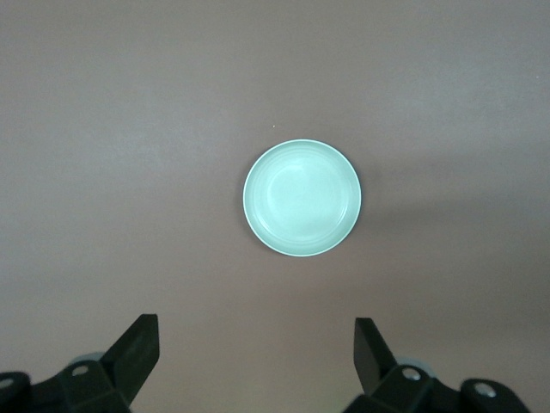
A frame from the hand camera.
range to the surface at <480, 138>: 20 inches
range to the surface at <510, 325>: 22 inches
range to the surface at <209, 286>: 22 inches
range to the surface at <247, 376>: 23 inches
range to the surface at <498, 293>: 22 inches
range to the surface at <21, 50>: 20 inches
